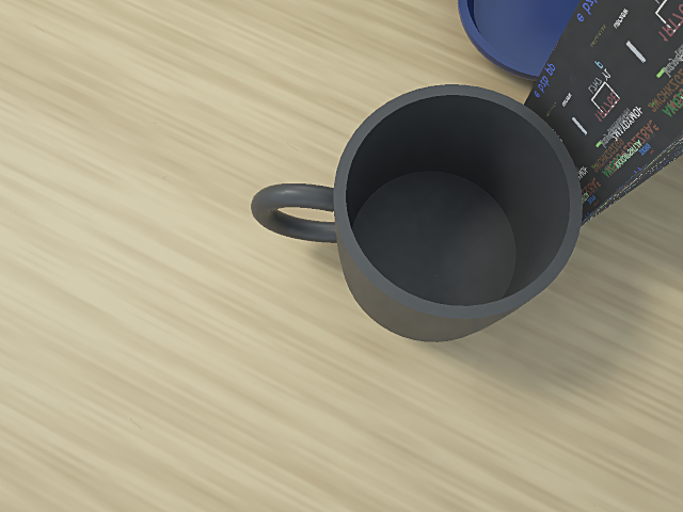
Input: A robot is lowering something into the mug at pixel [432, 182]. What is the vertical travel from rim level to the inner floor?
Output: 7 cm
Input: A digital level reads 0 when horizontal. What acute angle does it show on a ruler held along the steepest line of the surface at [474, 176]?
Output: 86°
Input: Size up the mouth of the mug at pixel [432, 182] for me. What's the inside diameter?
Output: 8 cm
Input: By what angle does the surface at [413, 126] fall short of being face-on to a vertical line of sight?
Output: 89°
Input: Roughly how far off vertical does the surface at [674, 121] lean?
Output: 0°
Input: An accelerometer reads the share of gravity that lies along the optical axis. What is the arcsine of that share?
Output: 75°
